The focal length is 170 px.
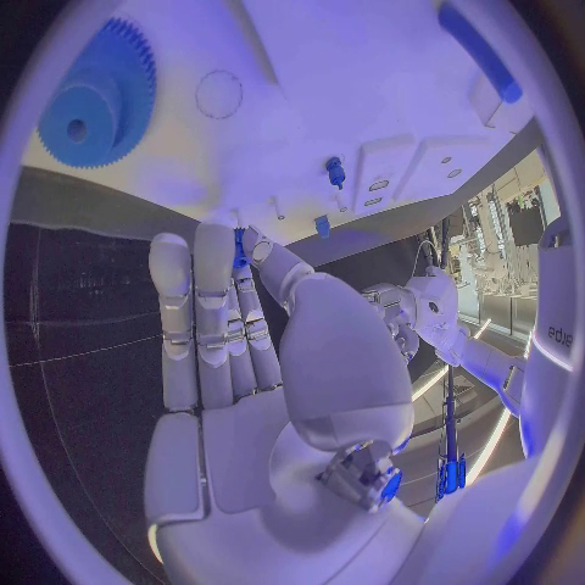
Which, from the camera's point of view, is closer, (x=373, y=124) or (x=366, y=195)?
(x=373, y=124)

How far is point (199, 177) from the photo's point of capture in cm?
10.0

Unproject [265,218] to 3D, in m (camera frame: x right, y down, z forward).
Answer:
(-0.027, -0.072, 0.194)

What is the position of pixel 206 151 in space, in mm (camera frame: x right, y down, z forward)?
(-51, -71, 82)

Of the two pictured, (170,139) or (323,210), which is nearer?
(170,139)

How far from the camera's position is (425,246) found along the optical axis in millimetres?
591

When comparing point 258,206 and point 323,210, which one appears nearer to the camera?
point 258,206

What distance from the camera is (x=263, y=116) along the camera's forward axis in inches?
2.85

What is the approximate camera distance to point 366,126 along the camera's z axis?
0.09 m

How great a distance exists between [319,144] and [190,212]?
123 millimetres

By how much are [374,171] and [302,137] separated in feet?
0.27

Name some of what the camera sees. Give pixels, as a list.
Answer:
- blue gear (98,98)

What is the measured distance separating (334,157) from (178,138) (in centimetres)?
11.5

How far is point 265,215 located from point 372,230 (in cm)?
29.7

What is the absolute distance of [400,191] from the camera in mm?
171

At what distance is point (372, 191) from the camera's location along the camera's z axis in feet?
0.54

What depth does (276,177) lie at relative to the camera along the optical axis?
5.03 inches

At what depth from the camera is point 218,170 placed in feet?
0.33
